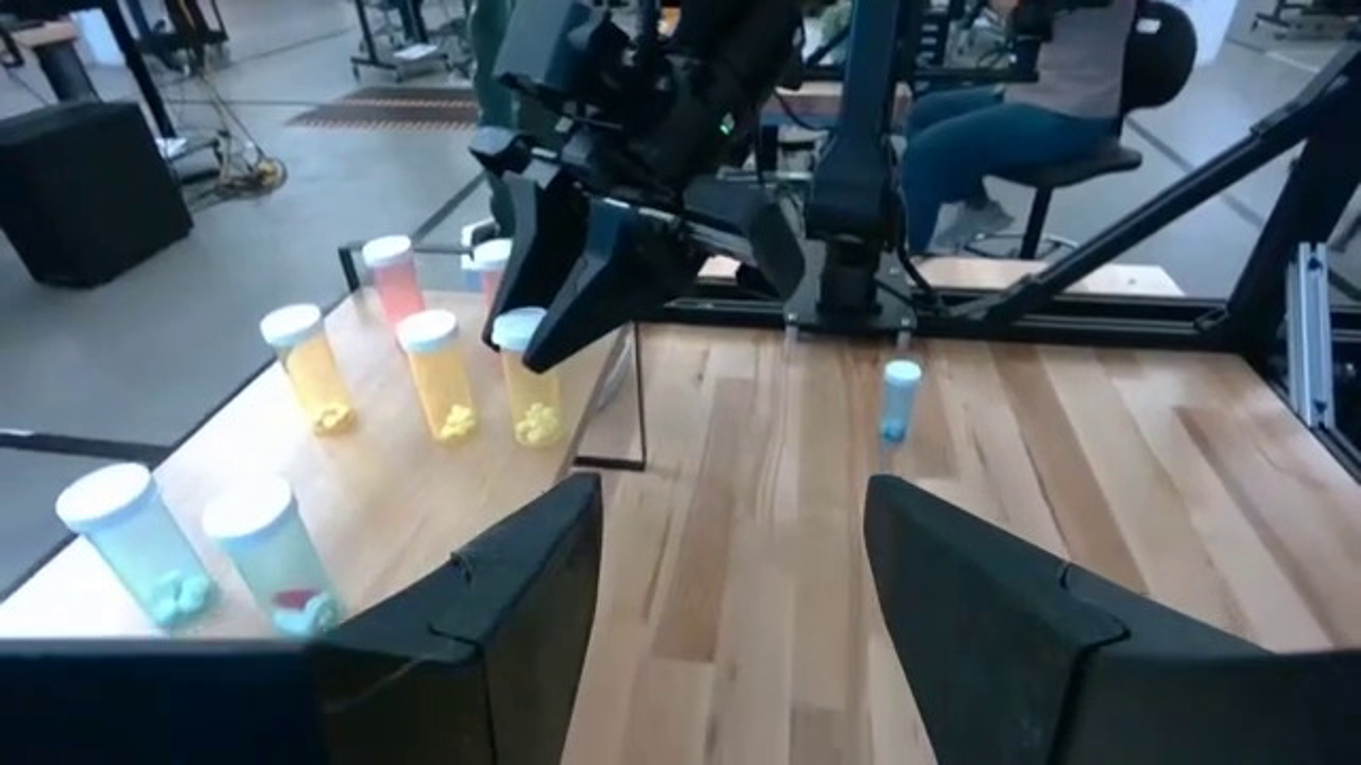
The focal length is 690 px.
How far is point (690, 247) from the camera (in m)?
0.318
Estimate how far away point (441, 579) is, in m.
0.069
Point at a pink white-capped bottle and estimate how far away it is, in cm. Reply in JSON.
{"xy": [390, 258], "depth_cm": 38.0}
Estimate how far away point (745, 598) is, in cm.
43.4
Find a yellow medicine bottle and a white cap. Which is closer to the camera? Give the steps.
Yellow medicine bottle: at (428, 330), depth ≈ 31.1 cm
White cap: at (111, 489), depth ≈ 22.8 cm
Depths: 22.8 < 31.1
Closer: white cap
